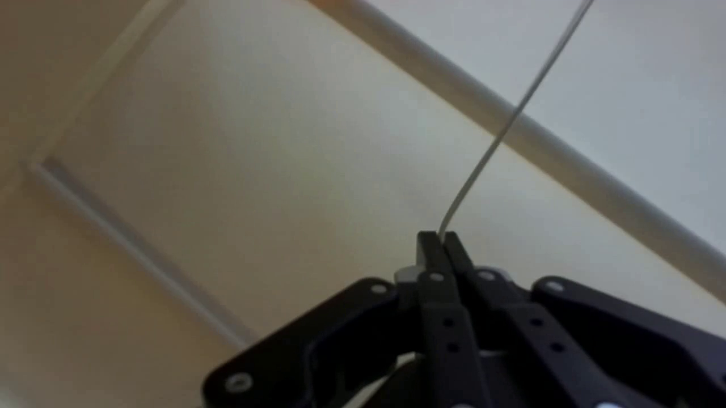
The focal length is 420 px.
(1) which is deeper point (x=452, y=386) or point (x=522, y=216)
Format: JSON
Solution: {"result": "point (x=522, y=216)"}
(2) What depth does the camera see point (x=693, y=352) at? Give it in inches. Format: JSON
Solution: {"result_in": 3.6}
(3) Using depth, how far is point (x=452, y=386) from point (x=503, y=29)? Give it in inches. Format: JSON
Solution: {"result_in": 10.8}
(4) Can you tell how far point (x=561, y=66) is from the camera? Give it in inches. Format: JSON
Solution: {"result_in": 11.1}
